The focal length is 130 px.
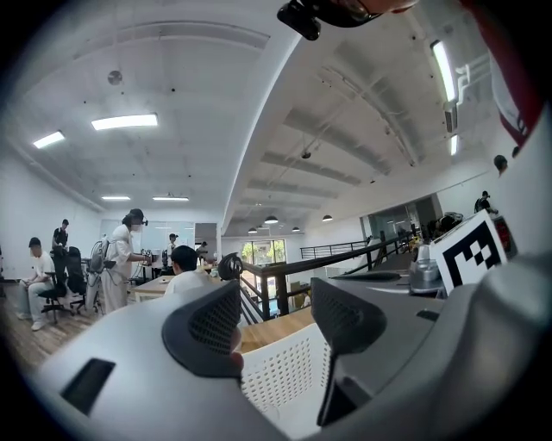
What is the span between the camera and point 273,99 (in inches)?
29.13

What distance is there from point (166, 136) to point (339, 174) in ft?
18.514

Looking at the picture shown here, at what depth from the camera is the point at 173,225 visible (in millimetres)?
4270

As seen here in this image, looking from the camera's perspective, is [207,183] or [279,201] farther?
[279,201]

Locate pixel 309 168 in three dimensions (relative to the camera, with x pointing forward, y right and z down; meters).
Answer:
(4.166, 1.155, -1.633)

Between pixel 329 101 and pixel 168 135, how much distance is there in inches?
136.36

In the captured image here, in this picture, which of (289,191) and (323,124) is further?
(289,191)

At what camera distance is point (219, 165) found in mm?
3590

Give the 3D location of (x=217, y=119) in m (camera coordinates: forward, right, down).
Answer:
(2.137, -1.149, -1.966)

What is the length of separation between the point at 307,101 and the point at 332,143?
4.103 ft

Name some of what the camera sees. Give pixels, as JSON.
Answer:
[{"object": "basket wall", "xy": [285, 366]}]

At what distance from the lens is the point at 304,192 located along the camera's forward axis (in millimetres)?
5693

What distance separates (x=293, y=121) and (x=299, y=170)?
207.7 centimetres

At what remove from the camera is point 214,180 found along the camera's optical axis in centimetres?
431.0

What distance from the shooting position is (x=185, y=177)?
381.8 cm

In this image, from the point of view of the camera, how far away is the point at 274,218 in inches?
189.72

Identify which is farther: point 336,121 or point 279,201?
point 279,201

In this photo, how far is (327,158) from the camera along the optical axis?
3727 mm
